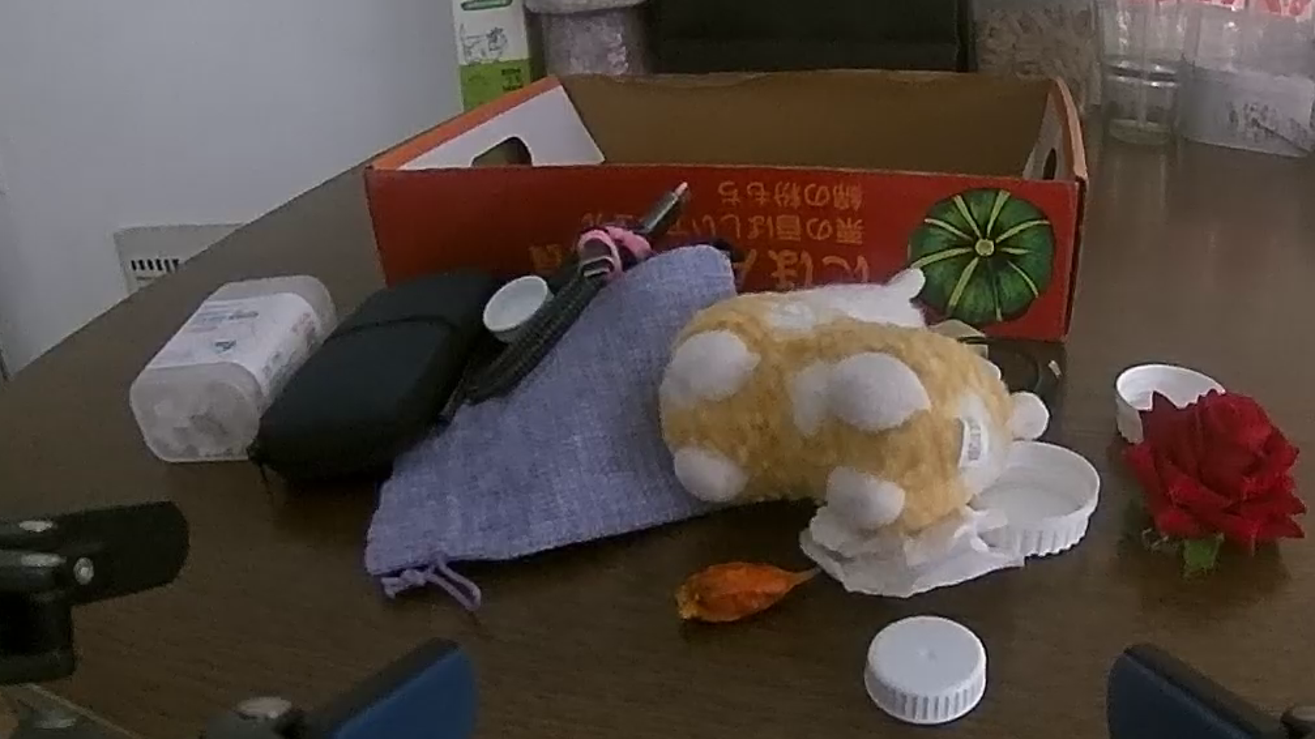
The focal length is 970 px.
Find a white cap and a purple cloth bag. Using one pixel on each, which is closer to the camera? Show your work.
White cap: pixel (926, 667), depth ≈ 23.2 cm
Purple cloth bag: pixel (556, 445), depth ≈ 29.8 cm
Compare the depths: 23.2 < 29.8
Closer: white cap
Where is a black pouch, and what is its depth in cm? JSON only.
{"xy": [375, 372], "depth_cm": 33.5}
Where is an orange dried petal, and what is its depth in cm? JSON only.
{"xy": [735, 589], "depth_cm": 25.9}
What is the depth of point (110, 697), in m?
0.231
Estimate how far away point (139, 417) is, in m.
0.330
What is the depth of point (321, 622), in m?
0.265
